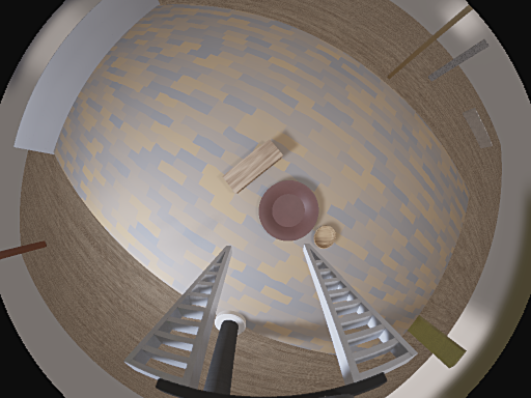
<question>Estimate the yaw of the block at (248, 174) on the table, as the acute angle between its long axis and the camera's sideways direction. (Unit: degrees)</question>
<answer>39</answer>
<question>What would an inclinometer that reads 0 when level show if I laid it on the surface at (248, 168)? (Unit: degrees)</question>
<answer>0</answer>
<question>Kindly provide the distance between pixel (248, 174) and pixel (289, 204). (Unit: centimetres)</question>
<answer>12.3</answer>
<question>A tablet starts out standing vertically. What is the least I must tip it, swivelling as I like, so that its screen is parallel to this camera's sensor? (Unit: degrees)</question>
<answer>88</answer>
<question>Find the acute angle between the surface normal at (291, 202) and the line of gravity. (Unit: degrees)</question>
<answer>0</answer>
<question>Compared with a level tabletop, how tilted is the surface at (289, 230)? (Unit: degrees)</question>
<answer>23</answer>
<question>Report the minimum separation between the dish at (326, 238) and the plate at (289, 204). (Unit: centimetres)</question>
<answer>1.2</answer>
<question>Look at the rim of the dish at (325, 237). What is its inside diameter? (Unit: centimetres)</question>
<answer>5.5</answer>
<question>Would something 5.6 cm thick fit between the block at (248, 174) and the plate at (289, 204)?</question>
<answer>no</answer>
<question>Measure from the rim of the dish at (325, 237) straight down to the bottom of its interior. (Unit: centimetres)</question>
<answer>1.2</answer>
